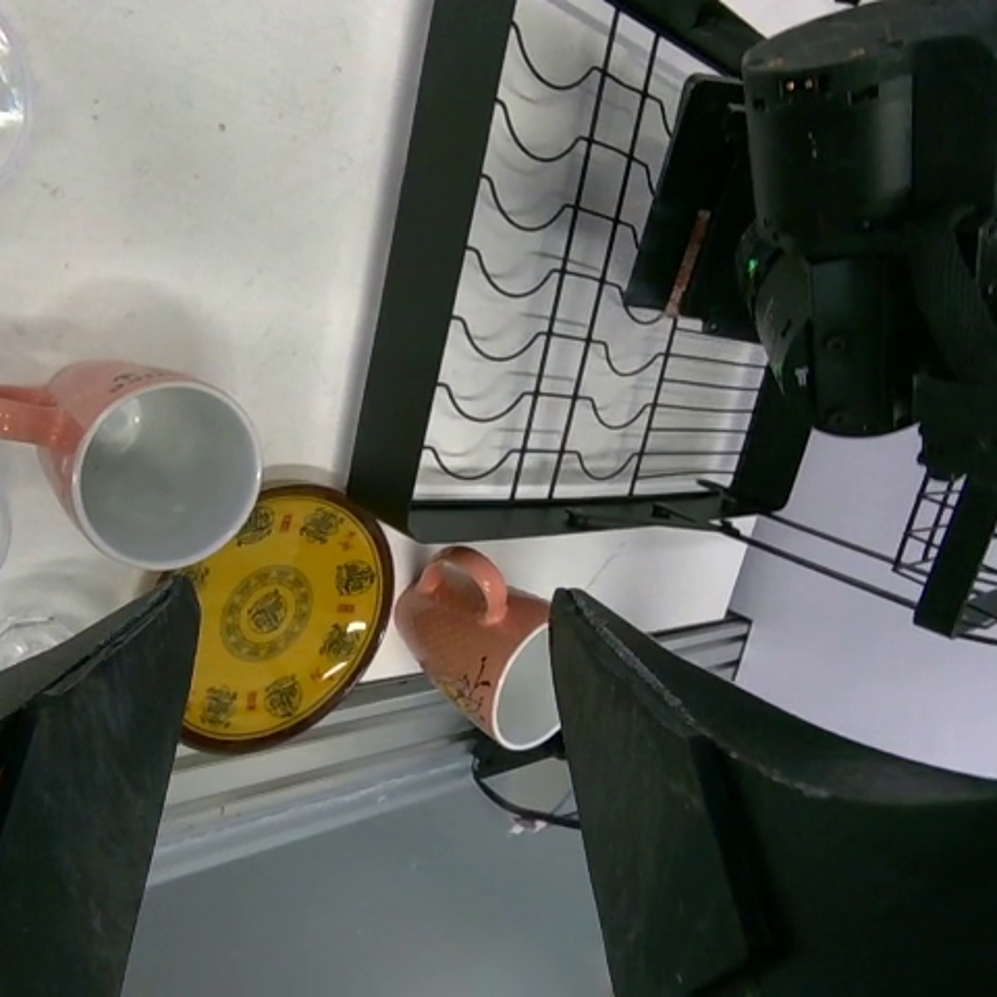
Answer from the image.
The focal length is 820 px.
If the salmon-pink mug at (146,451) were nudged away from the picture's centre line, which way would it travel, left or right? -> left
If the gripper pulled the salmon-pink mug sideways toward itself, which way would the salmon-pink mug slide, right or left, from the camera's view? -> right
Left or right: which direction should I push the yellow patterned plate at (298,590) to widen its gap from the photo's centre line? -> left
